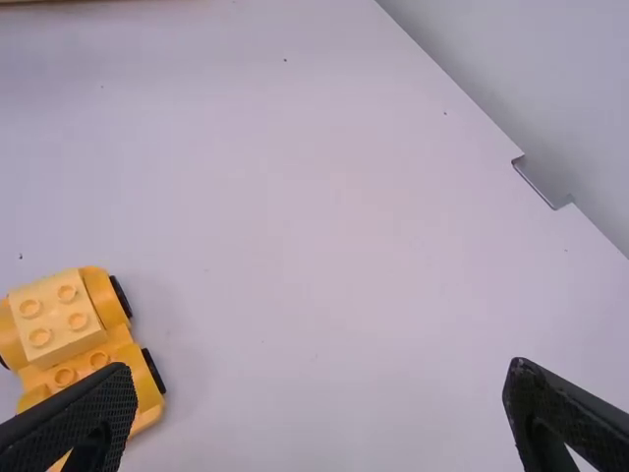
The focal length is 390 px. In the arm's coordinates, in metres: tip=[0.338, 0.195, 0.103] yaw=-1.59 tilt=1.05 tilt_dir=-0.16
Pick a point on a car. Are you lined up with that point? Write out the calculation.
Car: at (74, 339)
Where the gripper would land, going straight down: (260, 441)
Error right in the image ≈ -0.095 m
Error up in the image ≈ 0.037 m
Image right, in the arm's axes = (cos(yaw), sin(yaw)) = (cos(-1.59), sin(-1.59)) = (-0.019, -1.000)
Image up, in the arm's axes = (-sin(yaw), cos(yaw)) = (1.000, -0.019)
Move = error right * image right + error up * image up = -0.095 * (-0.019, -1.000) + 0.037 * (1.000, -0.019) = (0.039, 0.094) m
Goal = tip + move = (0.338, 0.195) + (0.039, 0.094) = (0.377, 0.289) m
Length of the move = sqrt(0.039^2 + 0.094^2) = 0.102 m
Lined up (within 0.02 m)? 0.102 >= 0.02, so no
